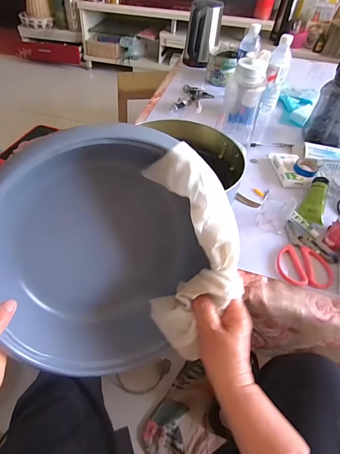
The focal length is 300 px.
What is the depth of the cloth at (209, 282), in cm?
34.6
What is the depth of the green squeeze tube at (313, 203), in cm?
71.6
